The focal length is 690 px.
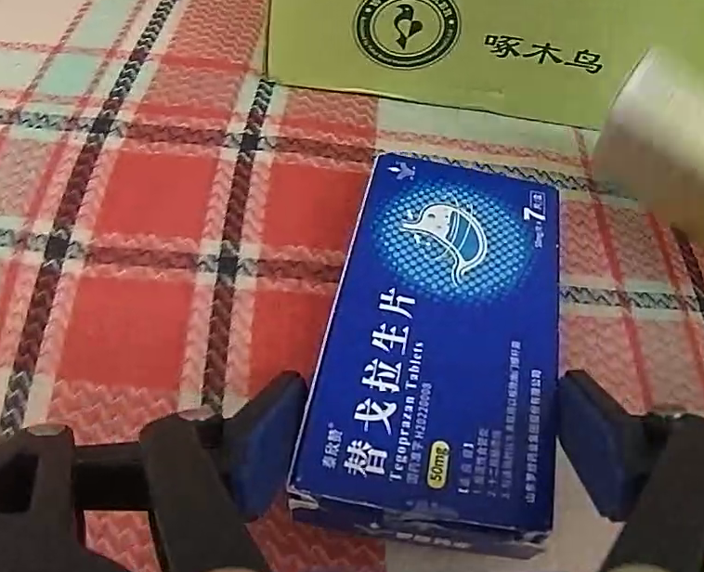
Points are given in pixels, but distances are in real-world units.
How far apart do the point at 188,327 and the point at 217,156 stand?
65 mm

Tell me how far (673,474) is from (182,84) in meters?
0.211

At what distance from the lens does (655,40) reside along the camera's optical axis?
0.222m

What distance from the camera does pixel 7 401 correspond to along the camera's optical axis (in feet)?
0.524

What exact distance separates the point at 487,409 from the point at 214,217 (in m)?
0.102

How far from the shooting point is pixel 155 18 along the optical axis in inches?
10.21

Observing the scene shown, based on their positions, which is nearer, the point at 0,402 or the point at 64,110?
the point at 0,402

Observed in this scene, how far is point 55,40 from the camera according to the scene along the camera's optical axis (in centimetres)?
24.3

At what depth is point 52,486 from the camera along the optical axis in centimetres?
8.3

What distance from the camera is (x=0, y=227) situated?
0.620 ft

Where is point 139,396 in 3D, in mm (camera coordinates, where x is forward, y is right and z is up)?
(169, -54, -28)

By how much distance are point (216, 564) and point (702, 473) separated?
6.1 centimetres

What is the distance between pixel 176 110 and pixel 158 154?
22mm

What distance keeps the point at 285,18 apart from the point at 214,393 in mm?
128

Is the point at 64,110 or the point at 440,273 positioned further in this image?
the point at 64,110

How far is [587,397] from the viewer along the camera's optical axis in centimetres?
12.8

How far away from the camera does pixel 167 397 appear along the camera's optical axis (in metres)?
0.170

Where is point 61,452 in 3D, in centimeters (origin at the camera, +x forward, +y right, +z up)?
(9.1, -4.2, -2.4)

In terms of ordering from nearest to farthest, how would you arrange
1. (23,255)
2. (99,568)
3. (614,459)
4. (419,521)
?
1. (99,568)
2. (614,459)
3. (419,521)
4. (23,255)

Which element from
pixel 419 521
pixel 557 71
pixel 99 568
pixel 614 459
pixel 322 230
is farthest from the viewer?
pixel 557 71

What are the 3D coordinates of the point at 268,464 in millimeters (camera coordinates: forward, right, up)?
(122, -15, -32)

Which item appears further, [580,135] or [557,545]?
[580,135]

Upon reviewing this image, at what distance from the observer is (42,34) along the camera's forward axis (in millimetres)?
243
